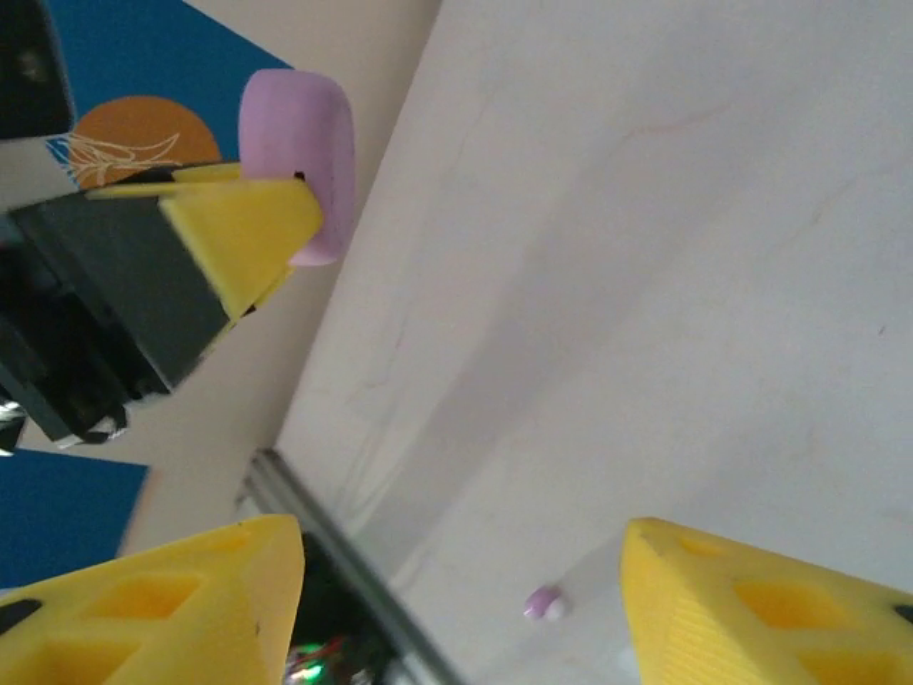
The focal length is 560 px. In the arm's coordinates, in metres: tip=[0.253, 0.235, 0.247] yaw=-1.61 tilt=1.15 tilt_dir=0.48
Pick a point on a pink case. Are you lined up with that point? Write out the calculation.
Pink case: pixel (303, 157)
Where the gripper would land if lowered straight down: (876, 585)
Offset right in the picture ≈ -0.046 m
Offset up in the picture ≈ 0.106 m
Picture right, in the arm's axes = (cos(yaw), sin(yaw)) = (cos(-1.61), sin(-1.61)) = (-0.039, -0.999)
Picture up, in the arm's axes = (-sin(yaw), cos(yaw)) = (0.999, -0.039)
Move = offset right * picture right + offset up * picture up = -0.046 * (-0.039, -0.999) + 0.106 * (0.999, -0.039) = (0.108, 0.042) m
New position = tip + move = (0.253, 0.235) + (0.108, 0.042) = (0.361, 0.277) m
Distance to move = sqrt(0.108^2 + 0.042^2) = 0.116 m
Lined up (within 0.02 m)? 0.116 >= 0.02, so no
